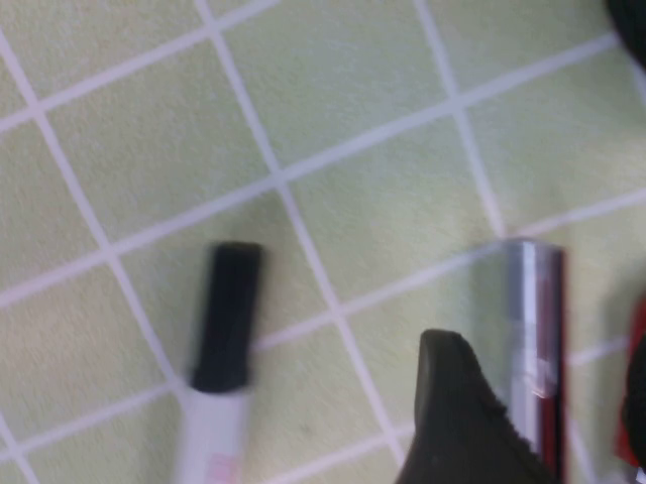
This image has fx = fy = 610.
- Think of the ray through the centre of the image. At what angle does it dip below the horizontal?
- About 80°
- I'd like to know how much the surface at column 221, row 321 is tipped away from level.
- About 11°
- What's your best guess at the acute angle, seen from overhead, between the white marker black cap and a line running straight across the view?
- About 84°
